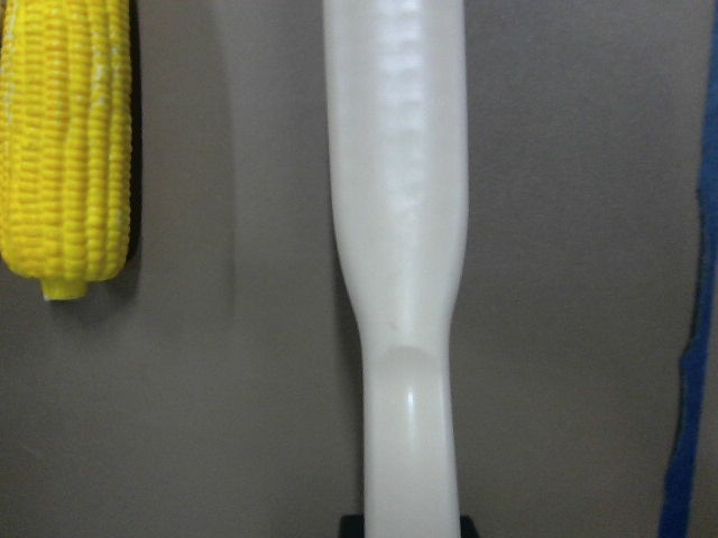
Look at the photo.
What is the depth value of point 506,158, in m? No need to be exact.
0.21 metres or so.
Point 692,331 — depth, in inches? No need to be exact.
The camera is 8 inches from point 692,331.
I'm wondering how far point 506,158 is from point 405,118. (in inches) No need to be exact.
Around 3 inches, point to point.
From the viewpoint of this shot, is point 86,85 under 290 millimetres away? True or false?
true
